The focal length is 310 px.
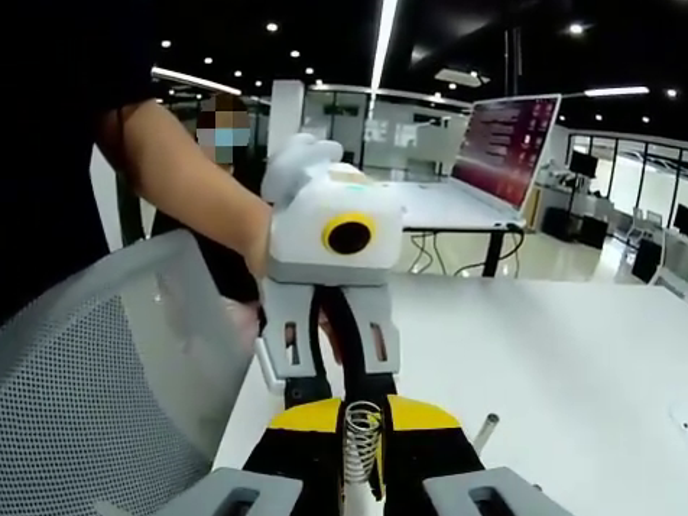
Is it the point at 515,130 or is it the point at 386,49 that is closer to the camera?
the point at 515,130

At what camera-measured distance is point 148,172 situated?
258 millimetres

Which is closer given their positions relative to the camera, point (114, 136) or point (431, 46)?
point (114, 136)

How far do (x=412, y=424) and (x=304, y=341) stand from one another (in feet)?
0.302

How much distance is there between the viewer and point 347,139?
5.636m

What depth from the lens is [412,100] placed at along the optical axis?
5.208 metres

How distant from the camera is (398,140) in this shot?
5.458 metres

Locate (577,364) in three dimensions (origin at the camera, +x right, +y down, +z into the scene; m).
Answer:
(0.343, 0.156, 0.334)

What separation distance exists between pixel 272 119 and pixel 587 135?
6.433 meters

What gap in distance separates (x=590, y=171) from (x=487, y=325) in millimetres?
4811

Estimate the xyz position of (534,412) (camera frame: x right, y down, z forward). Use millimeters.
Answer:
(215, 175, 266)

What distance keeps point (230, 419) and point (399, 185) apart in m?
0.619

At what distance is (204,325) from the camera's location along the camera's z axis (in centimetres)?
29.5

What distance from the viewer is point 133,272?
22.3cm

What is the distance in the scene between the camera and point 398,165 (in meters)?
5.575

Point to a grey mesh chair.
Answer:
(54, 401)

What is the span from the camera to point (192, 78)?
459.8 centimetres

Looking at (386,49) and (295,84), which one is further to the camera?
(295,84)
